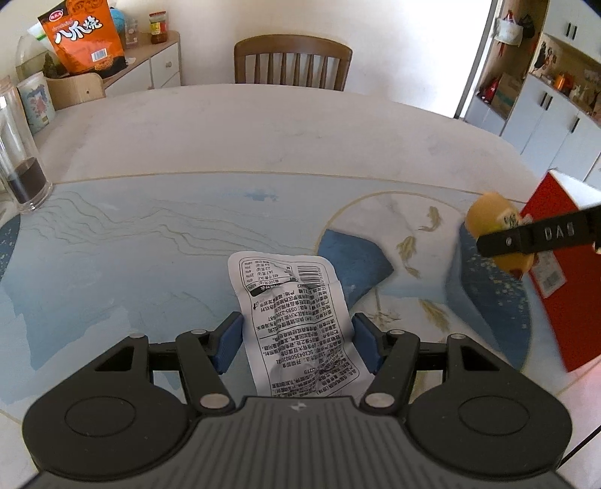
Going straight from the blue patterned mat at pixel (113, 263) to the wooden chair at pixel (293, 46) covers 101.5 centimetres.
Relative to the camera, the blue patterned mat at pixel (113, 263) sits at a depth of 21.3 centimetres.
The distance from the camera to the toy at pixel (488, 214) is 18.8 centimetres.
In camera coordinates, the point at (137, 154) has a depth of 31.7 centimetres.
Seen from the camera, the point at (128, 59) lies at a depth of 53.3 centimetres.
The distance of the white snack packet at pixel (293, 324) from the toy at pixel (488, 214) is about 17.6 centimetres.
